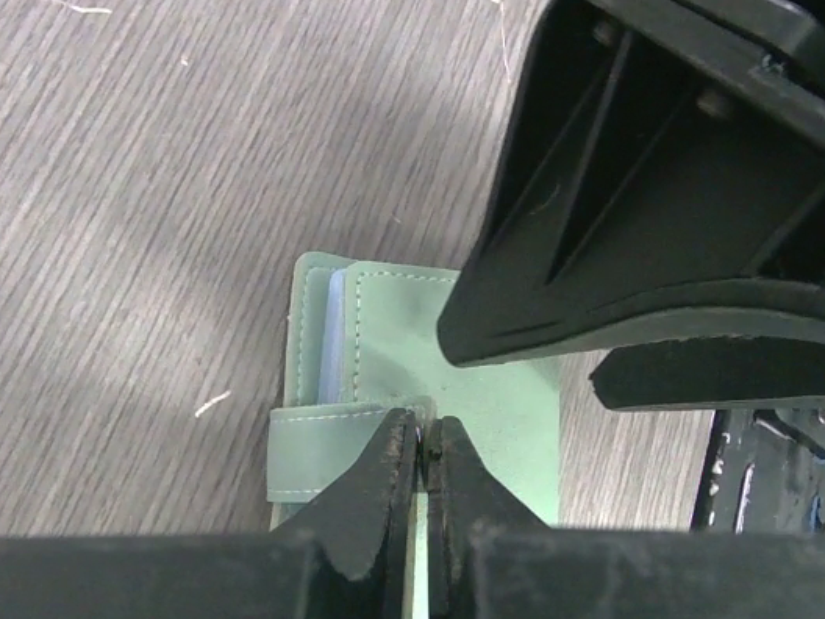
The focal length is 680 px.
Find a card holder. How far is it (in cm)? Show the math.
Pixel: (505, 402)
Endpoints: (286, 389), (558, 389)
Span in the image = 558 - 286 = 272 px
Real span ≈ 7.2 cm
Distance = focal length * real span / span in the image = 680 * 7.2 / 272 = 18.0 cm
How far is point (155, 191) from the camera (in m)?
0.16
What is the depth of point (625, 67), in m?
0.10
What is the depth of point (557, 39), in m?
0.12
